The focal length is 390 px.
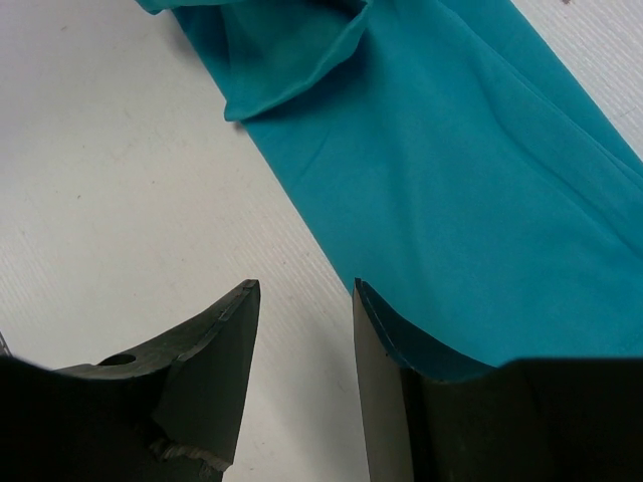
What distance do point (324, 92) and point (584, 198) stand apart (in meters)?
0.168

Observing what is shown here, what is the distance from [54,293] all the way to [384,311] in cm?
32.1

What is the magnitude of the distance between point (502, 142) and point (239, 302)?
187mm

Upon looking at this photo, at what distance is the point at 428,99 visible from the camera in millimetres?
237

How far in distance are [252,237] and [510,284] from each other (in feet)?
0.548

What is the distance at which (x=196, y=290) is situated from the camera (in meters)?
0.287

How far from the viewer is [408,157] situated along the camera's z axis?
9.43 inches

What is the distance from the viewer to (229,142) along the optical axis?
28.3cm

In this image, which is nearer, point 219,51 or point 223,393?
point 223,393

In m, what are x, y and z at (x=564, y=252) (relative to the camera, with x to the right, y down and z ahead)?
(0.132, 0.003, 0.213)

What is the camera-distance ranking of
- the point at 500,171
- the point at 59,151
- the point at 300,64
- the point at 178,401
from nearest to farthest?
1. the point at 178,401
2. the point at 500,171
3. the point at 300,64
4. the point at 59,151

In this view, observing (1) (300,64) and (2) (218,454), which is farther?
(1) (300,64)

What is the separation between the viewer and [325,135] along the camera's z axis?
0.850 ft

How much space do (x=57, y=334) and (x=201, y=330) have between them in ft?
0.986

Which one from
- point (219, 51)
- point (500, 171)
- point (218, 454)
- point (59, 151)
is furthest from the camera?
point (59, 151)

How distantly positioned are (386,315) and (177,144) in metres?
0.247

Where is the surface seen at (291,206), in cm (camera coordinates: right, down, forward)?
(-2.0, -2.8, 26.8)

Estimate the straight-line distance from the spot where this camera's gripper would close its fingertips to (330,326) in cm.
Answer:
11.6

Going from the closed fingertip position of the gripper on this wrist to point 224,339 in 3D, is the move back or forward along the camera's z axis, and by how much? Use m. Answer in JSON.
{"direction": "back", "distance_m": 0.053}

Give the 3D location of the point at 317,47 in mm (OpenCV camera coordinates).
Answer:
(-3, -130, 255)

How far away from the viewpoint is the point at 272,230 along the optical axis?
0.892ft

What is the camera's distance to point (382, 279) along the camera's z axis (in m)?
0.246

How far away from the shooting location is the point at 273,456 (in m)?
0.267

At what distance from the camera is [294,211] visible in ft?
0.878

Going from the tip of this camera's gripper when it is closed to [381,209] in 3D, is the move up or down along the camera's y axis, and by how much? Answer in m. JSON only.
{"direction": "up", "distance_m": 0.040}

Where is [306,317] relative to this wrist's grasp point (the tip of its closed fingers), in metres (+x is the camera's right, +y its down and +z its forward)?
(-0.004, 0.031, 0.114)

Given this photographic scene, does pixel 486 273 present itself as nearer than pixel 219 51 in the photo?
Yes
